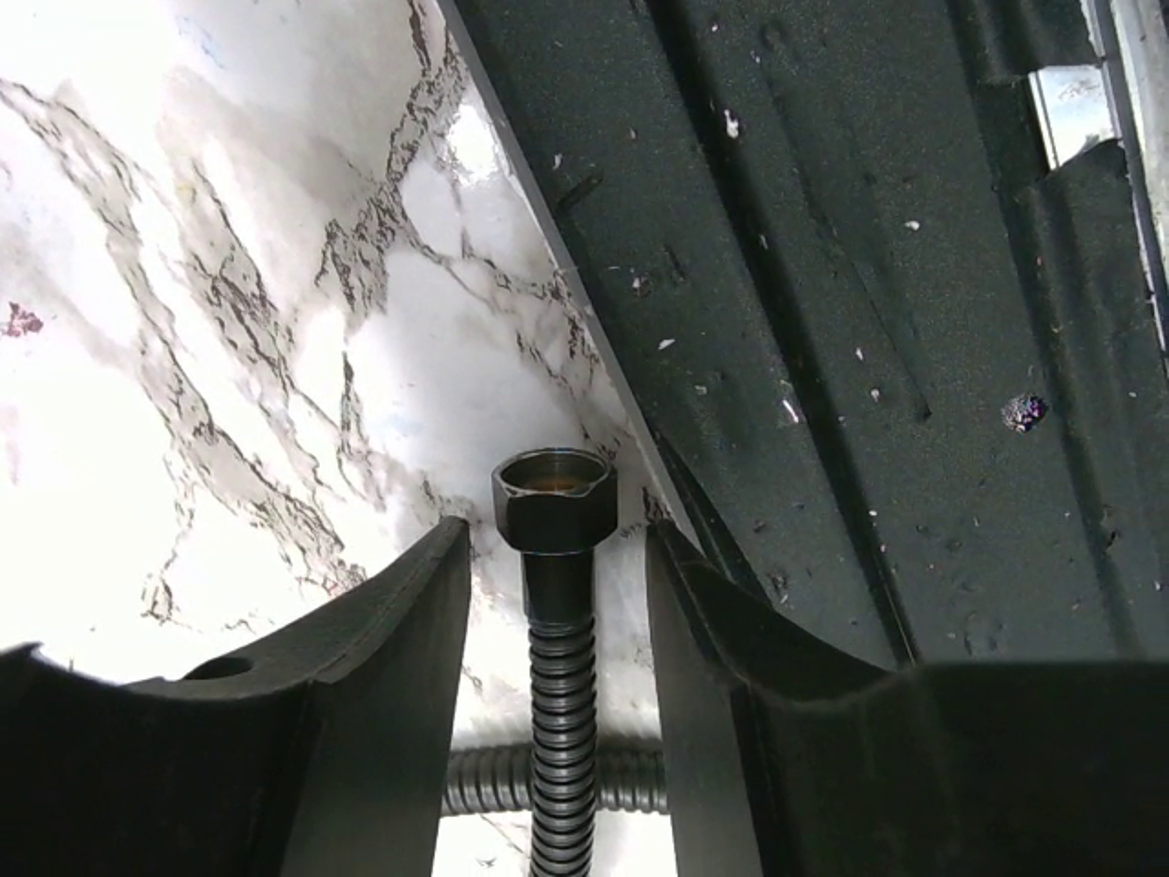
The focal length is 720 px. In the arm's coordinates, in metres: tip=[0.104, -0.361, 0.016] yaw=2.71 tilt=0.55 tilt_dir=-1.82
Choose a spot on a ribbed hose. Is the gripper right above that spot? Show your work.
Ribbed hose: at (561, 649)
Where the gripper would land: (558, 537)
Gap right in the image ≈ 0.002 m
Gap up in the image ≈ -0.020 m
Image right, in the arm's axes = (cos(yaw), sin(yaw)) = (cos(2.71), sin(2.71)) = (-0.908, 0.418)
Image up, in the arm's axes = (-sin(yaw), cos(yaw)) = (-0.418, -0.908)
Move = gap right × image right + gap up × image up = 0.002 × (-0.908, 0.418) + (-0.020) × (-0.418, -0.908) = (0.007, 0.019) m
Target = tip + move = (0.104, -0.361) + (0.007, 0.019) = (0.111, -0.342) m
Length of the move = √(0.007² + 0.019²) = 0.02025 m
Lined up (within 0.02 m)? 0.02025 ≥ 0.02, so no
